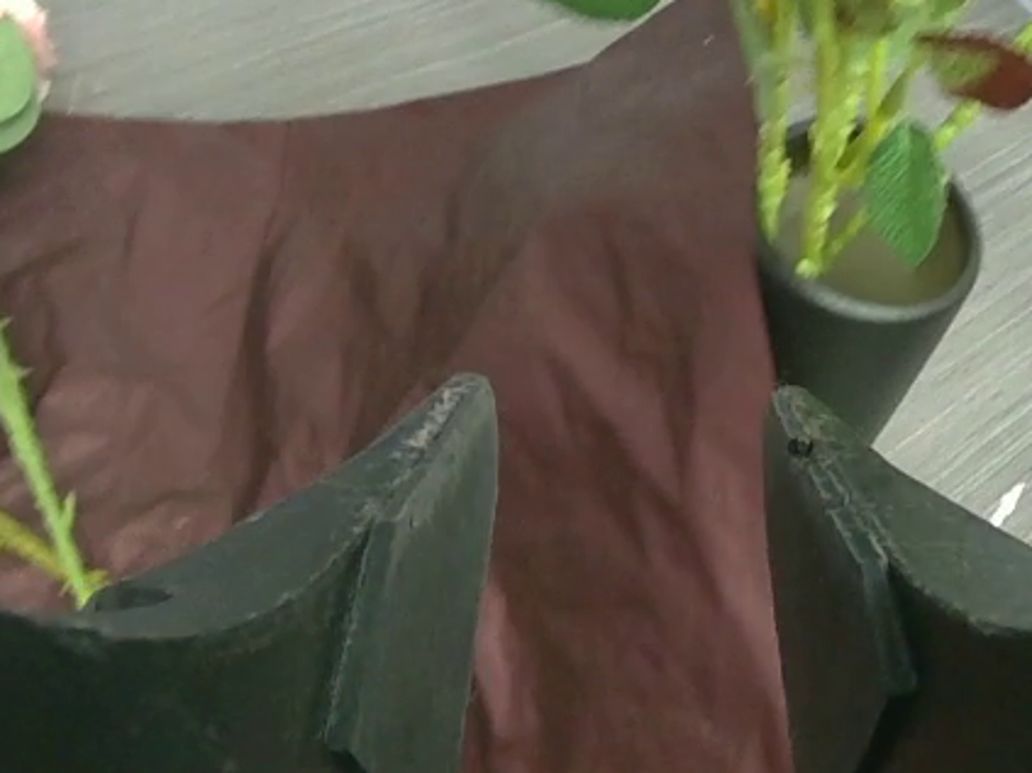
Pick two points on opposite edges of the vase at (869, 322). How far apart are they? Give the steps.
Real size ≈ 5.2 cm
Endpoints: (771, 349), (964, 298)
Apparent size = √((964 − 771)² + (349 − 298)²) = 200 px
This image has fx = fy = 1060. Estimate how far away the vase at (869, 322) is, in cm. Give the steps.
Depth = focal length × real size / apparent size = 1060 × 5.2 / 200 = 27.6 cm
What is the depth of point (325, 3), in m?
0.569
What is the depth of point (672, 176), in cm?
30.1
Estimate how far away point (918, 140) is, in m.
0.209
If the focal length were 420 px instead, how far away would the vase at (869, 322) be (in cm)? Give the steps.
Depth = focal length × real size / apparent size = 420 × 5.2 / 200 = 10.9 cm
